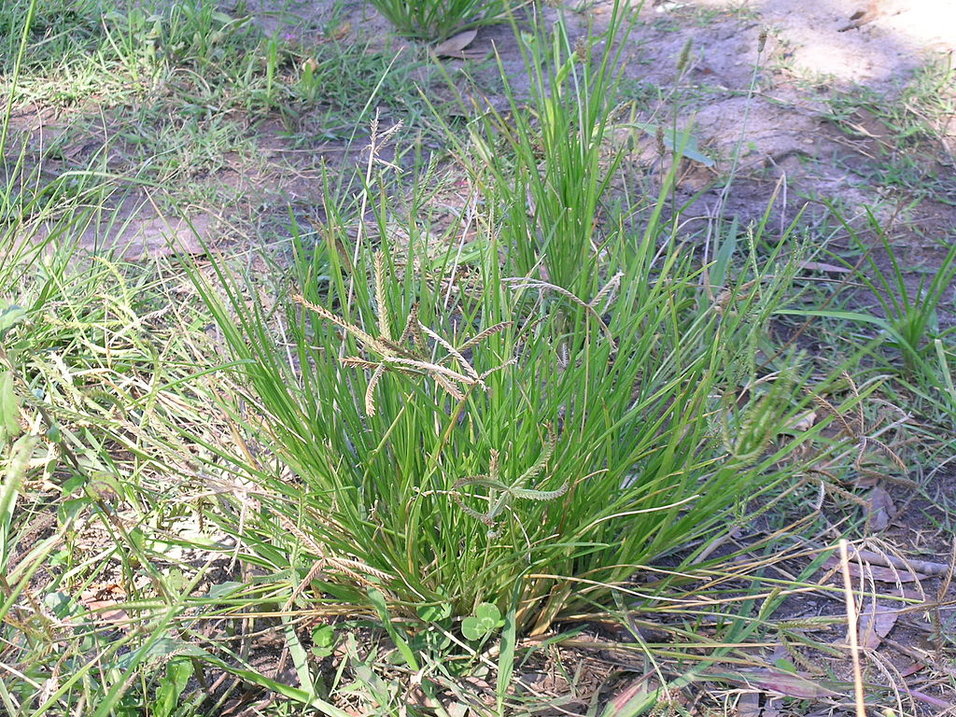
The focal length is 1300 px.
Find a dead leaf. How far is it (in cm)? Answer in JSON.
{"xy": [876, 571], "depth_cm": 113.4}
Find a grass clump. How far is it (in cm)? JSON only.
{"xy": [504, 400], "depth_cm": 96.6}
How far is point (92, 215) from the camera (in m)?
1.444
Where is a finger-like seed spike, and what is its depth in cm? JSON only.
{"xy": [382, 294], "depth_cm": 80.2}
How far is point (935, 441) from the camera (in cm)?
121.5
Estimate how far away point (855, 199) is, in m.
1.474
